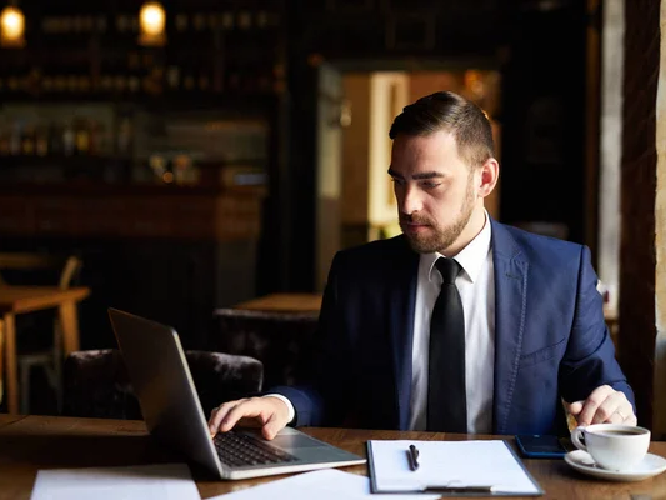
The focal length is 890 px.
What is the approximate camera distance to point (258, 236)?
7.91m

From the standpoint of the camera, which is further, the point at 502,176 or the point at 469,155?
the point at 502,176

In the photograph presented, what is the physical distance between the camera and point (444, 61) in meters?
7.96

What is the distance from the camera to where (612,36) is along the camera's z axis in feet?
17.6

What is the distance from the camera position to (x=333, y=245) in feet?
29.3

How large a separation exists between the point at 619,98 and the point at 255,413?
14.4 feet

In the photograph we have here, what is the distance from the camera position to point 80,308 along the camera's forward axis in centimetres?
705

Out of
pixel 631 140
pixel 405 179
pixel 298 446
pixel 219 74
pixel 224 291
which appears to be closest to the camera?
pixel 298 446

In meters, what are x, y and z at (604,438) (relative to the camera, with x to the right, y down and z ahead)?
(0.39, 0.27, 1.28)

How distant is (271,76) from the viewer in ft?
27.1

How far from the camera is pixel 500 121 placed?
7684 mm

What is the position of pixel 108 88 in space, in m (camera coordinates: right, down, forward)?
(-2.16, -1.56, 8.60)

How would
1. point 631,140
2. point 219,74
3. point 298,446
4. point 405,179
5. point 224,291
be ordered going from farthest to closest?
point 219,74 > point 224,291 > point 631,140 > point 405,179 > point 298,446

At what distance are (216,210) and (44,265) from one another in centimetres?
193

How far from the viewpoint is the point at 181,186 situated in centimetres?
689

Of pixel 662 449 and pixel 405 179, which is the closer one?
pixel 662 449

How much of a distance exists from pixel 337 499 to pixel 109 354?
106 centimetres

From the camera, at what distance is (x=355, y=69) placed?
8366 millimetres

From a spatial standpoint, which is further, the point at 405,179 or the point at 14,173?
the point at 14,173

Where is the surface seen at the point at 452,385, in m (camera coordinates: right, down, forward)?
(0.24, 0.27, 1.81)

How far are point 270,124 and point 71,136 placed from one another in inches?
81.0

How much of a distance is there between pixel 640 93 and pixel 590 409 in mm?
1096

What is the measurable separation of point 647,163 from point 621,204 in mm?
702
